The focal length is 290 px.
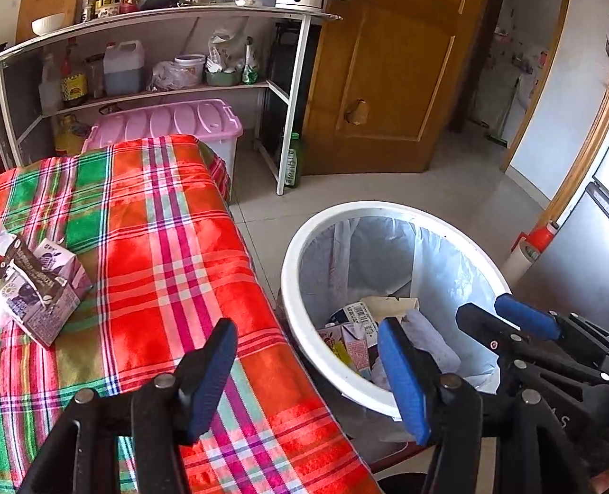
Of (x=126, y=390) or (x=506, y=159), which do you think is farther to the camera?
(x=506, y=159)

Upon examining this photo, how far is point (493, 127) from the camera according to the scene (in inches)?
107.09

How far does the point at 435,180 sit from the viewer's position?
1.567 meters

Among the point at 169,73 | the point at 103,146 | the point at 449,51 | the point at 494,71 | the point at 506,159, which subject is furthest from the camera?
the point at 494,71

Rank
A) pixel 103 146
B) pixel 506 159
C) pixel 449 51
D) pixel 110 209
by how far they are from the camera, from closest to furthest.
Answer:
pixel 110 209 < pixel 103 146 < pixel 449 51 < pixel 506 159

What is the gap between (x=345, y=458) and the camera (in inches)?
5.61

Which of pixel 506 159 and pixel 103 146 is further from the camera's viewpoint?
pixel 506 159

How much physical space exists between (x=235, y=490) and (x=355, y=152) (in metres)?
1.353

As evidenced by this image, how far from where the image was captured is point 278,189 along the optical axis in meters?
1.155

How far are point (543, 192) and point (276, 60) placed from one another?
2.186 meters

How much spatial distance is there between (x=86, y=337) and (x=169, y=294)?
7.6 centimetres

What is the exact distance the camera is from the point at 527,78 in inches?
87.91

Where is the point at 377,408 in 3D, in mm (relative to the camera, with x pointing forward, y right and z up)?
(167, 48, -107)

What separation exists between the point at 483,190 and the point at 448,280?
1.716 m

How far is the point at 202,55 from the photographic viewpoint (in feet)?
3.138

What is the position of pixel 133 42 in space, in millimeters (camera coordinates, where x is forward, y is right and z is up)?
(741, -636, 757)

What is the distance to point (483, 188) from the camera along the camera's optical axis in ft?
5.463

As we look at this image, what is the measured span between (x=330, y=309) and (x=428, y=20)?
127.5 cm

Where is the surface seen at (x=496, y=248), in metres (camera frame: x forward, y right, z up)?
(1.221, 0.951, -0.007)

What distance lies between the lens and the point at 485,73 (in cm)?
215.8

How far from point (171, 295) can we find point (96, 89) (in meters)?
1.137

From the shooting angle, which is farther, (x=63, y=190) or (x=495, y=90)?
(x=495, y=90)

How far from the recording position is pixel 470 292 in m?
0.302
